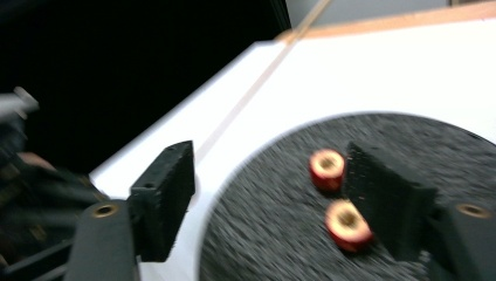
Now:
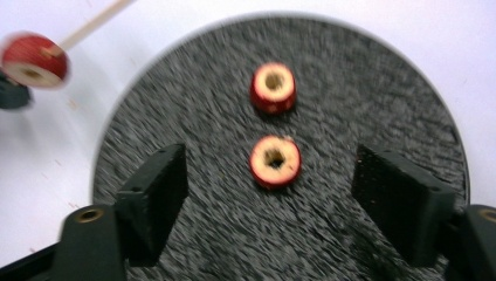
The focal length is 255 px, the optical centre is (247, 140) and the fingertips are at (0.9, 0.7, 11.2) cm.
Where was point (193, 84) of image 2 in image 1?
[265, 188]
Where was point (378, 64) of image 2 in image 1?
[409, 129]
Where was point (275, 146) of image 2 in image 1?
[346, 210]
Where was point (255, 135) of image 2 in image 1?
[323, 208]
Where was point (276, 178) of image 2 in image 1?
[355, 234]
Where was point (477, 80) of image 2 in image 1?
out of view
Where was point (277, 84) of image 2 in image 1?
[331, 164]
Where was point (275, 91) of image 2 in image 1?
[330, 169]
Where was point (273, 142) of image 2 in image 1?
[342, 206]
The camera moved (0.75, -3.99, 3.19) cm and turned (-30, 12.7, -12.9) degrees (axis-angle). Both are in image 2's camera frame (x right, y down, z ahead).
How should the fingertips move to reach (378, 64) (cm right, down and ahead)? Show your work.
Same point in image 1: (409, 129)
Lens distortion: small
With the camera's turn undone = (409, 129) rotated by (30, -12.7, 12.9) degrees = (367, 23)
Disparity in y = 23 - 64 = -41 px
Pixels from centre = 23 - 140 = -117 px
Depth = (focal length * move down - pixels from centre * move ahead) / disparity = (255 * (-3.99) - (-117) * 3.19) / (-41) = (-1017.45 - (-373.23)) / (-41) = -644.22 / (-41) = 15.7 cm
Right of the camera = (x - centre x) * depth / focal length = (378 - 247) * 15.7 / 255 = 8.1 cm
Down from the camera = (y - centre y) * depth / focal length = (64 - 140) * 15.7 / 255 = -4.7 cm
From the fingertips = (right, down, depth) - fingertips = (8.1, -4.7, 15.7) - (0.9, 0.7, 11.2) = (7.2, -5.4, 4.5) cm
Between the fingers? no
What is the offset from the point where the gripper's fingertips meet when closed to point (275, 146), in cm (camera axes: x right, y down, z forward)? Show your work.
Same point in image 1: (346, 210)
Lens distortion: small
With the camera's turn undone = (346, 210) rotated by (30, -12.7, 12.9) degrees = (281, 87)
Disparity in y = 87 - 146 = -59 px
Pixels from centre = 87 - 140 = -53 px
Depth = (focal length * move down - pixels from centre * move ahead) / disparity = (255 * (-3.99) - (-53) * 3.19) / (-59) = (-1017.45 - (-169.07)) / (-59) = -848.38 / (-59) = 14.4 cm
Right of the camera = (x - centre x) * depth / focal length = (275 - 247) * 14.4 / 255 = 1.6 cm
Down from the camera = (y - centre y) * depth / focal length = (146 - 140) * 14.4 / 255 = 0.3 cm
From the fingertips = (right, down, depth) - fingertips = (1.6, 0.3, 14.4) - (0.9, 0.7, 11.2) = (0.7, -0.4, 3.2) cm
Between the fingers? no
